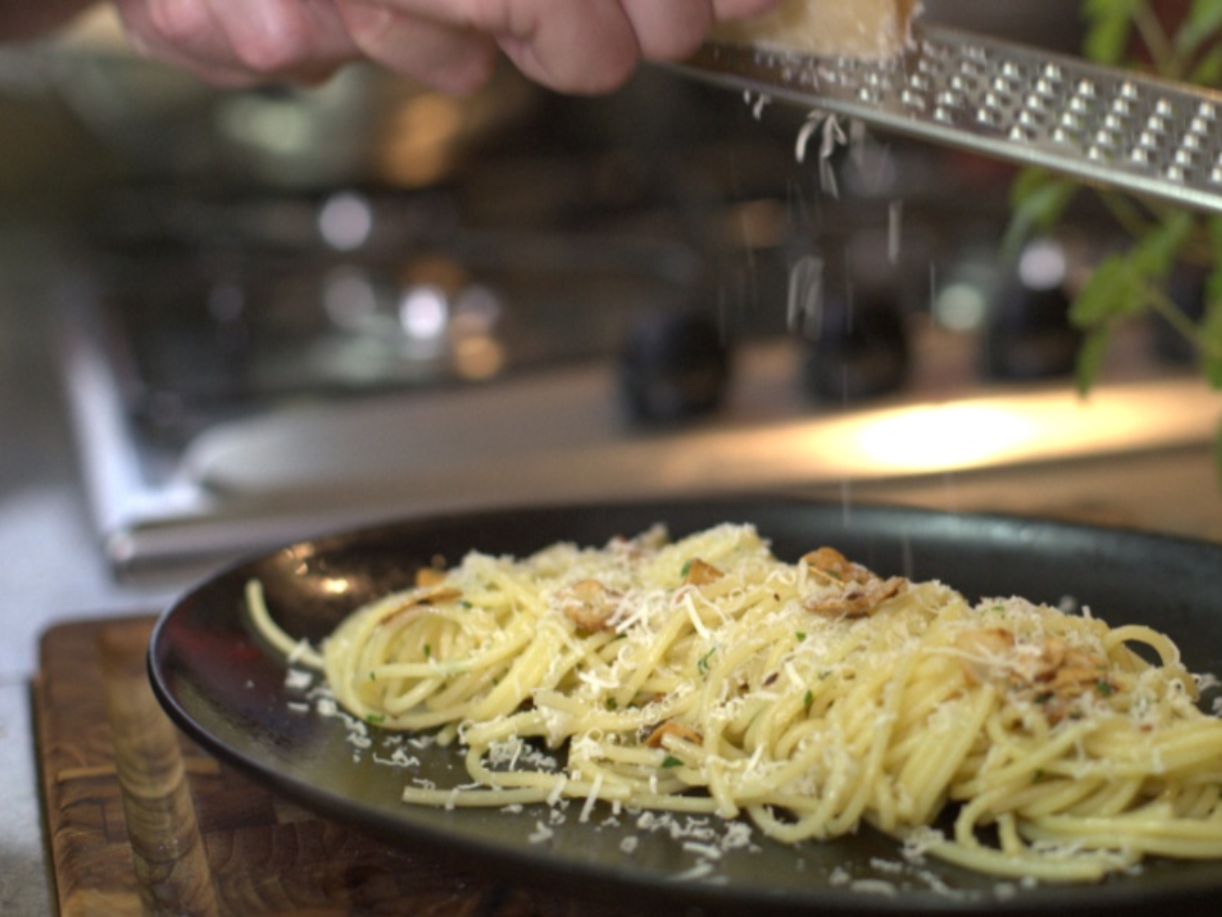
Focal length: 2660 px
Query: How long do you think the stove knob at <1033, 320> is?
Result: 5.0cm
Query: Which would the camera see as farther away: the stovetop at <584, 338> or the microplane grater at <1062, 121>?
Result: the stovetop
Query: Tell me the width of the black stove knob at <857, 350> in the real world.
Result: 4.2cm
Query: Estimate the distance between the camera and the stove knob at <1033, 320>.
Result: 92.6cm
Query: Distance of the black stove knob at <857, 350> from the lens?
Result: 91.0cm
